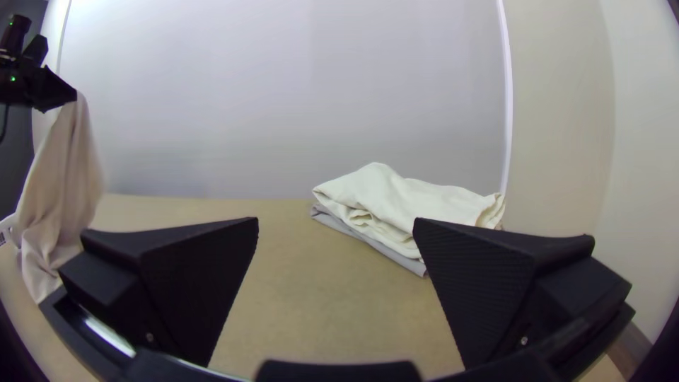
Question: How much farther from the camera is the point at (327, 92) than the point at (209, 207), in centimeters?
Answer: Just about 9.7 centimetres.

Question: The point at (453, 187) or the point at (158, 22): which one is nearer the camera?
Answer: The point at (453, 187) is closest.

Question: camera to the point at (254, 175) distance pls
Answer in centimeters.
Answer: It's about 65.3 centimetres away.

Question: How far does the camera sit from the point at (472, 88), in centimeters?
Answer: 60.6 centimetres.

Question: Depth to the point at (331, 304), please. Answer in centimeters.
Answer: The depth is 23.9 centimetres.

